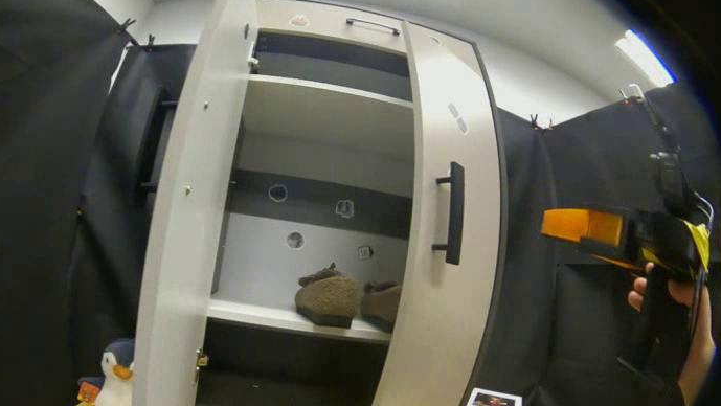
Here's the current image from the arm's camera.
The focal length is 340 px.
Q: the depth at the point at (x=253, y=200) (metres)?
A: 0.720
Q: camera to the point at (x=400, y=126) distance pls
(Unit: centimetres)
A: 67.5
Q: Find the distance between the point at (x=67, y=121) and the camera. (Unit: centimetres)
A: 73.3
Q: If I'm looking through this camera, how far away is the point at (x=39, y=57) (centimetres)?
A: 55.3
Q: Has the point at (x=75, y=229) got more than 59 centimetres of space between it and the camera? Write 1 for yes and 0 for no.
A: 1
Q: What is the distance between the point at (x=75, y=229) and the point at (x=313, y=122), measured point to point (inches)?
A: 33.3
